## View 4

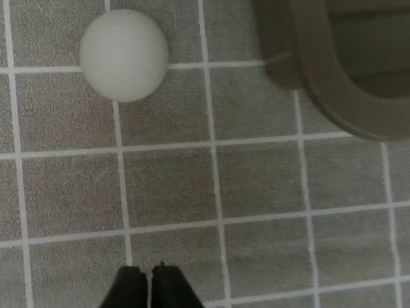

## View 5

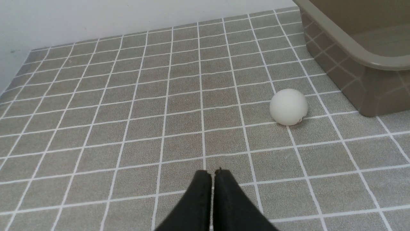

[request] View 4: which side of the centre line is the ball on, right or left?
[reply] Left.
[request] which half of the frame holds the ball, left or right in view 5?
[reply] Right.
